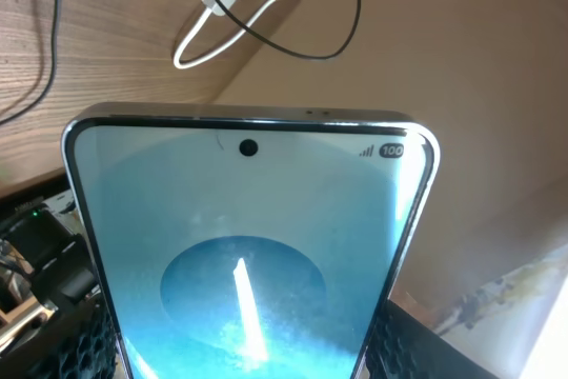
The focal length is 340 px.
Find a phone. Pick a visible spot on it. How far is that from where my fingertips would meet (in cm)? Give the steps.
Where the fingertips would meet: at (239, 311), depth ≈ 9.5 cm
Phone: at (249, 204), depth ≈ 6.9 cm
Forward = object depth - fingertip depth = 6.9 - 9.5 = -2.6 cm
Right of the fingertips ≈ 0.2 cm
Down from the fingertips ≈ -3.1 cm
Straight-line distance = √(forward² + right² + down²) = √((-2.6)² + 0.2² + (-3.1)²) = 4.1 cm
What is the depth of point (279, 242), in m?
0.074
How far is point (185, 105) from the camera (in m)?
0.065
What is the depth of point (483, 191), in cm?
73.4
